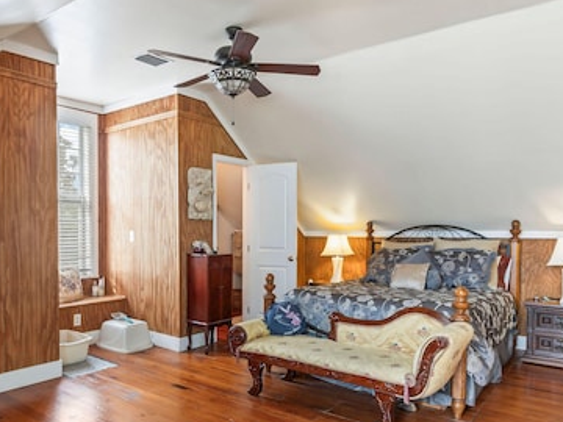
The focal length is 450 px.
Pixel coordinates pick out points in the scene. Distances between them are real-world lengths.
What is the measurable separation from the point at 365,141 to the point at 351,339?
7.03ft

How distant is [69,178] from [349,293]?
348 centimetres

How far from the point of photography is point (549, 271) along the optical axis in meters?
4.92

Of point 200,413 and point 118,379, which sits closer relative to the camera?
point 200,413

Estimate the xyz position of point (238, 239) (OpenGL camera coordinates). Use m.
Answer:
(-0.71, -0.47, -7.02)

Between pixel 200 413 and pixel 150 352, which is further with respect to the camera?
pixel 150 352

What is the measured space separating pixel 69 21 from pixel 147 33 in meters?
0.56

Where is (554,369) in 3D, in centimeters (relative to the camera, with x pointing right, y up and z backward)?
(250, -148, -440)

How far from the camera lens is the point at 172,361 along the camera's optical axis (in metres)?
4.26

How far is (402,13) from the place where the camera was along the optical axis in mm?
3269

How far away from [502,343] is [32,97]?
15.5 feet

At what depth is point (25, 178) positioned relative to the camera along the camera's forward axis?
11.5 ft

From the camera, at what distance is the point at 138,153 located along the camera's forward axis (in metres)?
5.11

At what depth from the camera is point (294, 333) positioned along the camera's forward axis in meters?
3.83

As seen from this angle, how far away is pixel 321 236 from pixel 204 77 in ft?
11.0

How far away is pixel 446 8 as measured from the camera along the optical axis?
3226 millimetres

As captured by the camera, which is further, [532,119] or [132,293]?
[132,293]

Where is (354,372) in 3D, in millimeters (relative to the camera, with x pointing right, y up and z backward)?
(472, -1091, -3034)

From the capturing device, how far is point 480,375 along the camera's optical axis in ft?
10.8

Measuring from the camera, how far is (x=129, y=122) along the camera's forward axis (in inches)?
205

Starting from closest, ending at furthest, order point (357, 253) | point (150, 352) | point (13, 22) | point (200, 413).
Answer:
point (13, 22), point (200, 413), point (150, 352), point (357, 253)

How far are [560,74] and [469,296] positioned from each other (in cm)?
185

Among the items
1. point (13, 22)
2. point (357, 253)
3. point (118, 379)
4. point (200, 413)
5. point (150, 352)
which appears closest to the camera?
point (13, 22)
